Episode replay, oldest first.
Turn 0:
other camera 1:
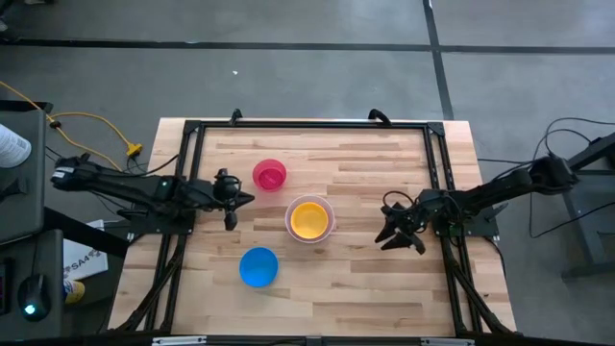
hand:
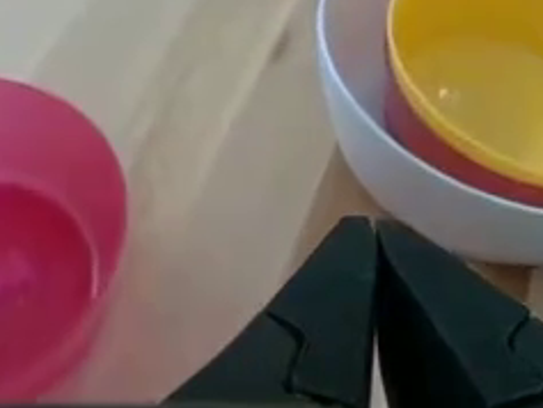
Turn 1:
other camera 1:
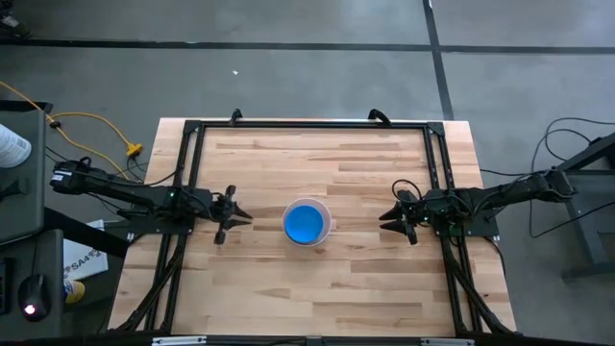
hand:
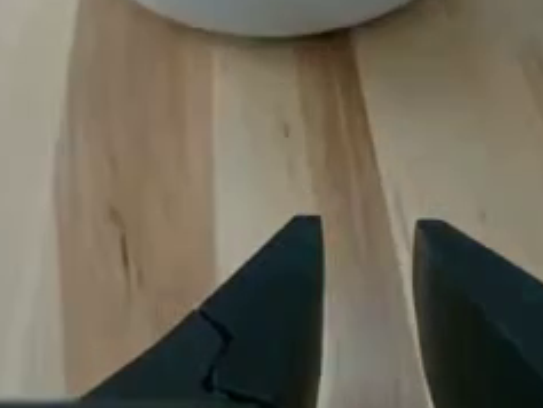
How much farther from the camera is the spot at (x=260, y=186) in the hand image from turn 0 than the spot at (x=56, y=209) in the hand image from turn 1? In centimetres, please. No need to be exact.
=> 10
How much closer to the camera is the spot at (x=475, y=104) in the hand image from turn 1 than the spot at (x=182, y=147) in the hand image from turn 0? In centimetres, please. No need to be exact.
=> 10
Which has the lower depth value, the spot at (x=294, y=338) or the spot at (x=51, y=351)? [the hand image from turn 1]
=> spot at (x=294, y=338)
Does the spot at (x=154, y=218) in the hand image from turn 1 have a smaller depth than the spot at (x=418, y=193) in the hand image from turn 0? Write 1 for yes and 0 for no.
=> 1
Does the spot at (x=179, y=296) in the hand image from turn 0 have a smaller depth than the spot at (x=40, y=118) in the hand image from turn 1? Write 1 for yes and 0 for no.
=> 0
